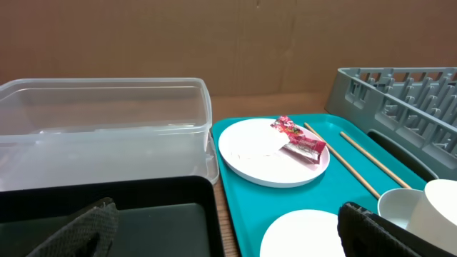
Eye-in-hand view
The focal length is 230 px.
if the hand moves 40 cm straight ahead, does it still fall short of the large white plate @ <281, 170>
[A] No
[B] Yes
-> [A]
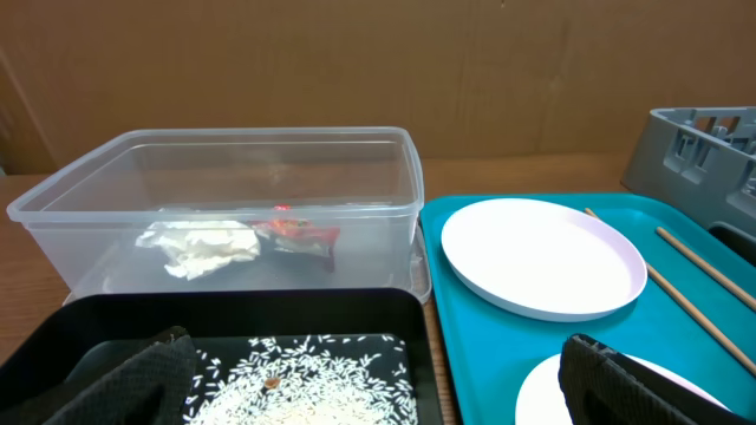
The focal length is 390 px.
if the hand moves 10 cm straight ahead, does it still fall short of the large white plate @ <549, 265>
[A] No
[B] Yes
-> [B]
